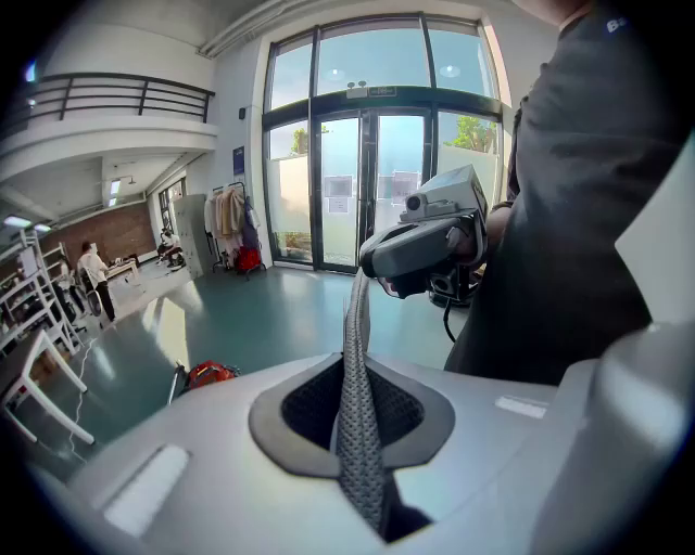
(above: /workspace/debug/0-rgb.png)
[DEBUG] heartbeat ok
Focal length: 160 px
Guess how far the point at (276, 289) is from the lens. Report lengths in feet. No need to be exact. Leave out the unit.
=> 7
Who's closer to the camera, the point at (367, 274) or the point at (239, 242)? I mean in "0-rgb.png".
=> point at (367, 274)
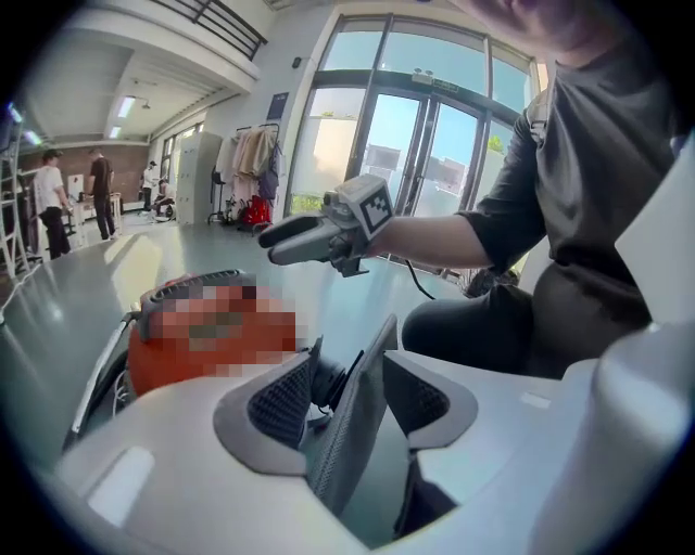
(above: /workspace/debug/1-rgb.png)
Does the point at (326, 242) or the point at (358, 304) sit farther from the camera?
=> point at (358, 304)
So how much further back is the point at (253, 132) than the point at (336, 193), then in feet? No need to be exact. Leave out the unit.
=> 4
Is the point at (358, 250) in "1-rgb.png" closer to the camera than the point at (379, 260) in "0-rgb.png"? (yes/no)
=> no
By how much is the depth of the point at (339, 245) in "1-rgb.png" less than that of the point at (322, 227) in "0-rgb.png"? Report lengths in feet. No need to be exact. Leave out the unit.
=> 7
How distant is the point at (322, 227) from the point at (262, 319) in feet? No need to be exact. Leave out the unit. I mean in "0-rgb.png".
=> 5
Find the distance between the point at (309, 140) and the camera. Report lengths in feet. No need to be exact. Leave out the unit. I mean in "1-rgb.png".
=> 7
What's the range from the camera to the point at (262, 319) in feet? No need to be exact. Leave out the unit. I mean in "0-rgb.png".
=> 5
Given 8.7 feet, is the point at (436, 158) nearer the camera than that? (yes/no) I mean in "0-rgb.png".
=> yes
